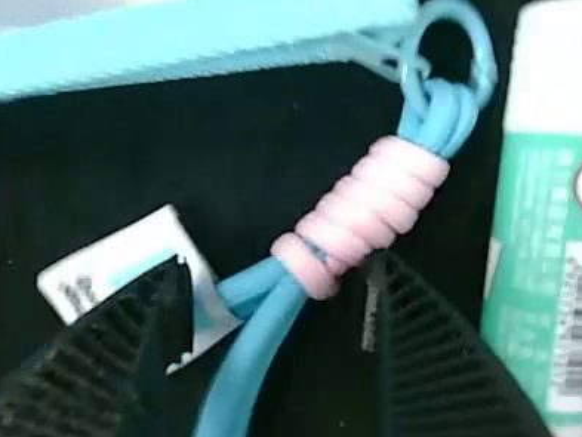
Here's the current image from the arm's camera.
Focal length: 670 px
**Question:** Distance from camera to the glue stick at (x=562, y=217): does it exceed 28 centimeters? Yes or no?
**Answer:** No

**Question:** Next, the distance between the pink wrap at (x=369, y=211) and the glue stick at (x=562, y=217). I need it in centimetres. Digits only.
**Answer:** 3.3

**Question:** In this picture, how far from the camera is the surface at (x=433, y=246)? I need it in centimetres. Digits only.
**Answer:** 13.8

